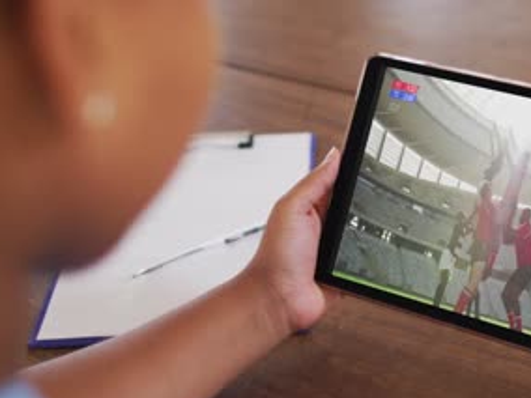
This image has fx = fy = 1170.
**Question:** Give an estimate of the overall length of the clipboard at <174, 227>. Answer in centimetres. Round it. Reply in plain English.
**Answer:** Tip to tip, the clipboard at <174, 227> measures about 31 centimetres.

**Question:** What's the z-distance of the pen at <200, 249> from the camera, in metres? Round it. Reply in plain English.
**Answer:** Looking through the camera, the pen at <200, 249> is about 1.01 metres away.

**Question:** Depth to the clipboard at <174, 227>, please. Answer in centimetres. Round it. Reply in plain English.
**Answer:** From the viewpoint of this photo, the clipboard at <174, 227> is 103 centimetres away.

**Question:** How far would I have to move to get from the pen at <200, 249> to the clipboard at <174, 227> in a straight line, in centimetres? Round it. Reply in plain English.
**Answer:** Taking depth into account, the pen at <200, 249> and the clipboard at <174, 227> are 4 centimetres apart.

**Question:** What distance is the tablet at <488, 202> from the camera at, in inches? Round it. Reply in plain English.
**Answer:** In this image, the depth of the tablet at <488, 202> is roughly 36 inches.

